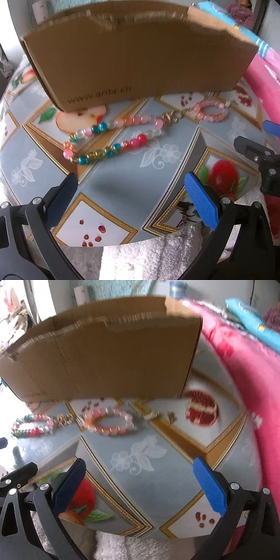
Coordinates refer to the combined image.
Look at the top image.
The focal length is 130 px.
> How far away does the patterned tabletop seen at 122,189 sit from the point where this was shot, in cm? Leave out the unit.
12.1
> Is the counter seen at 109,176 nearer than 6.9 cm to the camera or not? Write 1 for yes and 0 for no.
0
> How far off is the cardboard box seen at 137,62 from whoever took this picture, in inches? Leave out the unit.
4.5
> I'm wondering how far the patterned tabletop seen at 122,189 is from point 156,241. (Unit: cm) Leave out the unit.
6.5
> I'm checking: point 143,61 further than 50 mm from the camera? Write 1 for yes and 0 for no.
1
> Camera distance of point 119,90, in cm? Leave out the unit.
14.6
